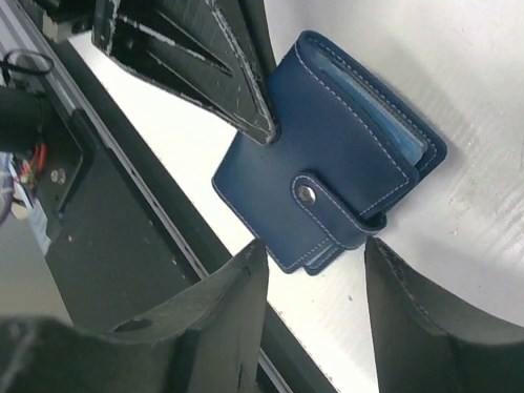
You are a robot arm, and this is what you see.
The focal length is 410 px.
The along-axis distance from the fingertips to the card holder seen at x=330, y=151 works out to 44 millimeters.
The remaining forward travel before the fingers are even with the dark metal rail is 108 millimeters.
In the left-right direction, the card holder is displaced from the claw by 5 millimeters right.
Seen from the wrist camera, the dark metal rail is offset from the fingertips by 124 millimeters left.
